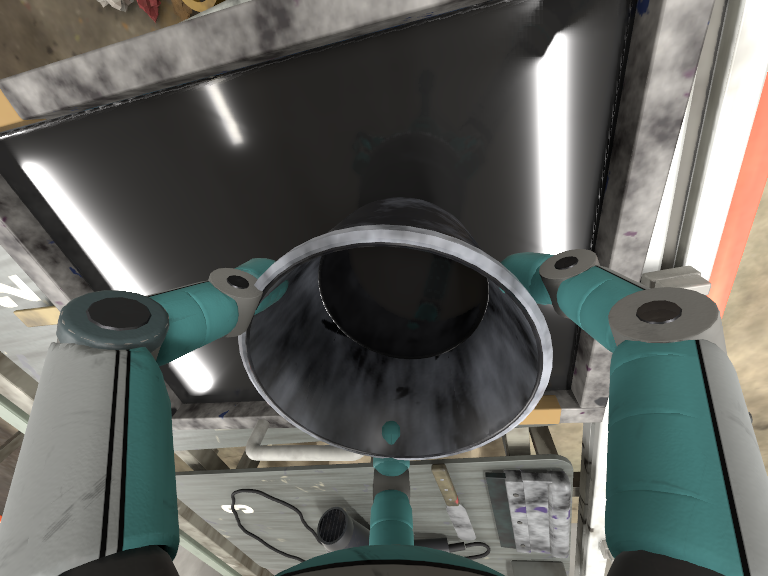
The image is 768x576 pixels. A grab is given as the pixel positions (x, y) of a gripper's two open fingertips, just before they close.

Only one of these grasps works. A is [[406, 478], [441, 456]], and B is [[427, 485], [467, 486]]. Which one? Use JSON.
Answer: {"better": "B", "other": "slips"}

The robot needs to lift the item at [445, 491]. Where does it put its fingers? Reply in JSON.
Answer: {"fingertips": [[432, 483], [460, 482]]}

